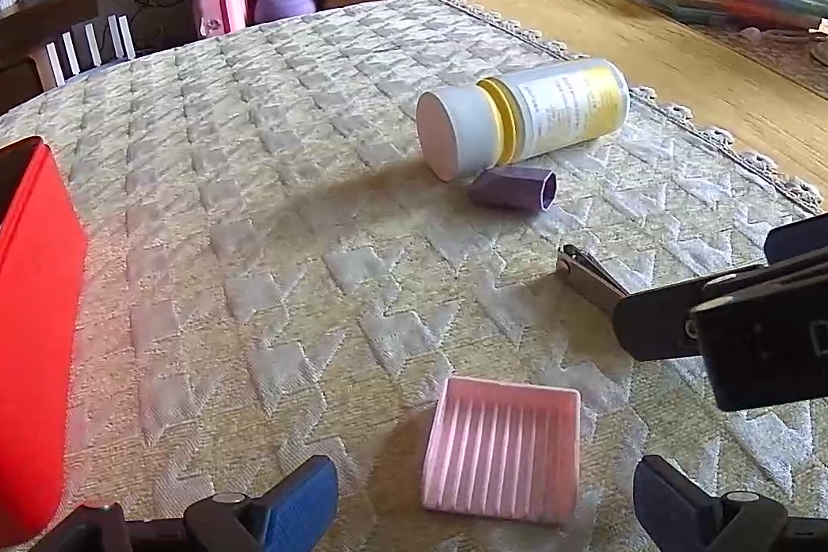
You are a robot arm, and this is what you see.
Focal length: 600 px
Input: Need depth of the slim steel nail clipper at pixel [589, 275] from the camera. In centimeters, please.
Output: about 21.8 centimeters
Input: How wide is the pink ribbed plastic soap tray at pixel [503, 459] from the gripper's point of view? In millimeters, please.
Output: about 44 millimeters
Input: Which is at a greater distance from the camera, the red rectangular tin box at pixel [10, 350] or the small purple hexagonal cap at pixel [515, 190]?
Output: the small purple hexagonal cap
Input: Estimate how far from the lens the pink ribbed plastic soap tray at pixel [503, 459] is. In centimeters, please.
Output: about 16.8 centimeters
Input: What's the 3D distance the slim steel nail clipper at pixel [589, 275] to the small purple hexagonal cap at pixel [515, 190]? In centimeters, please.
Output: about 6.2 centimeters
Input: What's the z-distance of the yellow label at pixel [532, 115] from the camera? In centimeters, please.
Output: about 26.8 centimeters
